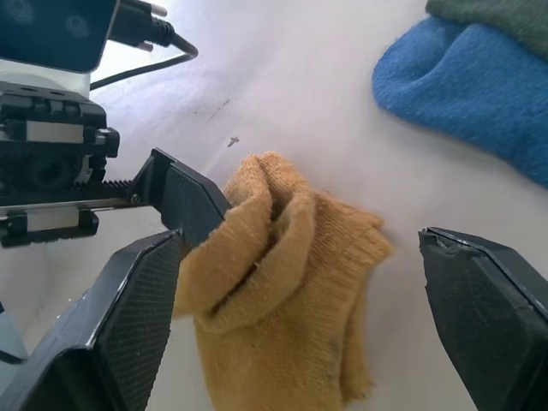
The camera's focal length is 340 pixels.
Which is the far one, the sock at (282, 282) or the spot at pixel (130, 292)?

Out of the sock at (282, 282) and the spot at pixel (130, 292), the one further from the camera is the sock at (282, 282).

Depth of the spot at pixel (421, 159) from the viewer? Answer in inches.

The camera sees the spot at pixel (421, 159) at a depth of 5.9 inches.

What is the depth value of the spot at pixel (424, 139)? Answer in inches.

The distance from the camera to the spot at pixel (424, 139) comes out to 6.0 inches.

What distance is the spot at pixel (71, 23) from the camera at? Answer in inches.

From the lens, the spot at pixel (71, 23) is about 4.6 inches away.

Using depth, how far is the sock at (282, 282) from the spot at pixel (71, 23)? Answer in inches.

A string stretched from the sock at (282, 282) to the spot at pixel (71, 23) would measure 4.6 inches.

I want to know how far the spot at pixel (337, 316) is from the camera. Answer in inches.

The distance from the camera to the spot at pixel (337, 316) comes out to 4.8 inches.

